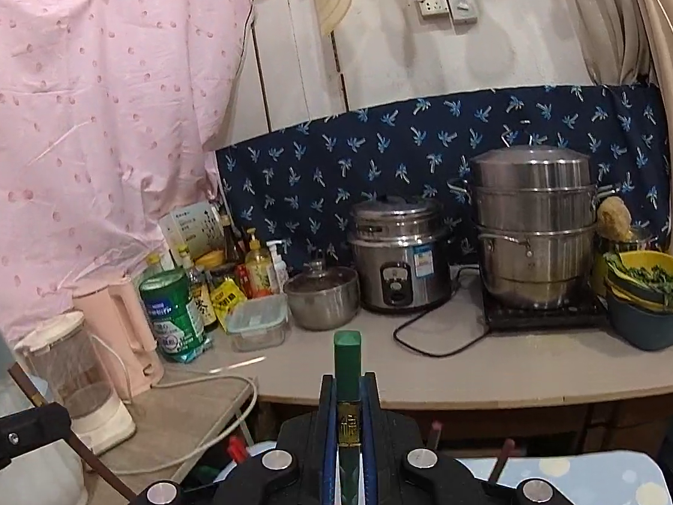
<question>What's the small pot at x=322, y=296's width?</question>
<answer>17.6 cm</answer>
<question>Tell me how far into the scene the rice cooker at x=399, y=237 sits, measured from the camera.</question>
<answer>83.6 cm</answer>
